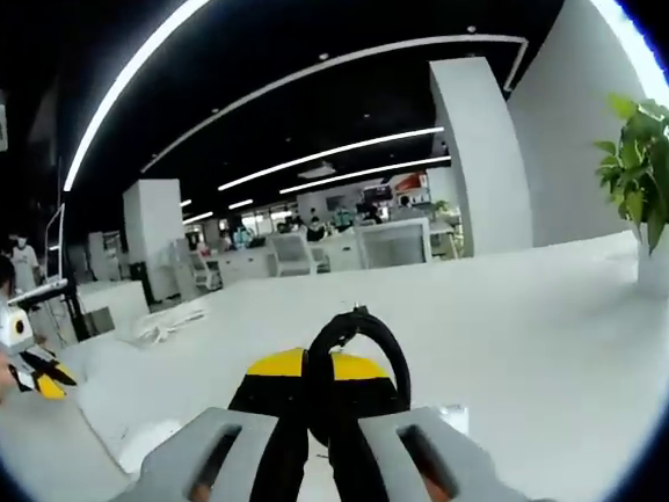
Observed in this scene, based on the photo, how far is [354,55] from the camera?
6.235 ft

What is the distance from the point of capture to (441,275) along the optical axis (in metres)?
0.68

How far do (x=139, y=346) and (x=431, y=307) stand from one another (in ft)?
2.17

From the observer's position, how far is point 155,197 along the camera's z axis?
132.24 inches

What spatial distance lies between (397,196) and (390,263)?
3273 mm

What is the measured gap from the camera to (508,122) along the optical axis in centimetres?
182.9

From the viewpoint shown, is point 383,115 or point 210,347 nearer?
point 210,347

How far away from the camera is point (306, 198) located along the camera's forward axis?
428.7 centimetres

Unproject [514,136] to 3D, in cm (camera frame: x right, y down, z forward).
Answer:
(190.9, -117.6, 183.3)

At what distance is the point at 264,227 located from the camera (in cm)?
434.0

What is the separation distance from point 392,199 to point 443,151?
4.833 feet

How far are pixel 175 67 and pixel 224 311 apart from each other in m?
2.45

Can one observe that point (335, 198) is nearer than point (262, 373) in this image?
No

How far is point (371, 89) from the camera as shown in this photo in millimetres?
2655

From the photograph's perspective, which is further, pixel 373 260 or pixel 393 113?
pixel 393 113

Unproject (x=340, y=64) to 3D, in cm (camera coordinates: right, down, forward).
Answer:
(9.7, -206.3, 212.8)

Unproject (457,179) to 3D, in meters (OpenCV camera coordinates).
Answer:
(1.396, -0.798, 2.425)

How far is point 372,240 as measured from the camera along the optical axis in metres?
1.44

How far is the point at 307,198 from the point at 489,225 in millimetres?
3084

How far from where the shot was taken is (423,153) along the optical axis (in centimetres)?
424.8

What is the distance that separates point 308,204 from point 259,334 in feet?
13.03

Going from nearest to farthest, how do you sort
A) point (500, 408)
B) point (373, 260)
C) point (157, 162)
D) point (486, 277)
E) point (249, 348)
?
point (500, 408) → point (249, 348) → point (486, 277) → point (373, 260) → point (157, 162)

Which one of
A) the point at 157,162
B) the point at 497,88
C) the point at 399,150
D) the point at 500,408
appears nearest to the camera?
the point at 500,408
